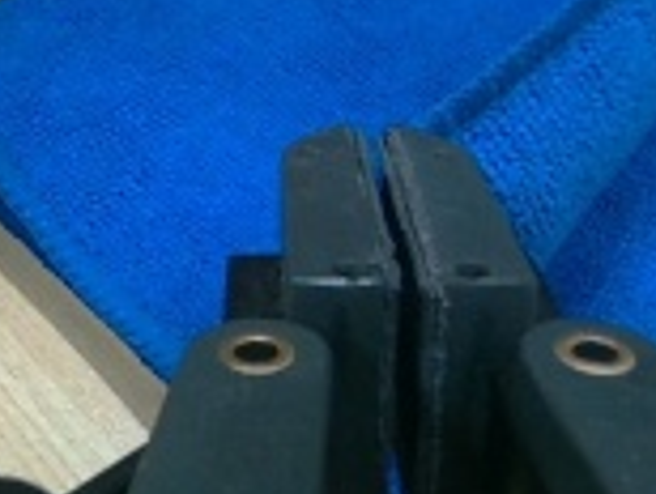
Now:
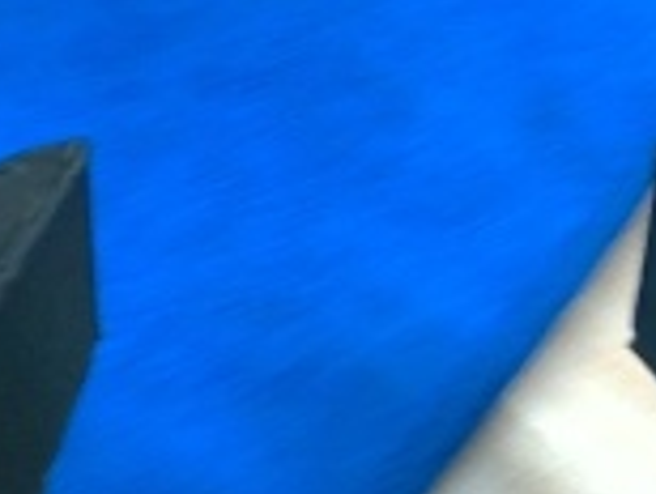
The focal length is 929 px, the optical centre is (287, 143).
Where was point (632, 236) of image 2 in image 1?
out of view
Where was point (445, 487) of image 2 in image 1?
out of view
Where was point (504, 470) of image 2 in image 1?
out of view
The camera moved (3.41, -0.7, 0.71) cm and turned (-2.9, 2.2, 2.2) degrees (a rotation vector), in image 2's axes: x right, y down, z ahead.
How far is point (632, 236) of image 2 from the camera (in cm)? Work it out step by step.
In image 1: out of view, so can't triangulate
Depth ≈ 15.6 cm
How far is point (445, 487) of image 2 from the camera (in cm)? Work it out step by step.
In image 1: out of view, so can't triangulate
Depth ≈ 13.5 cm
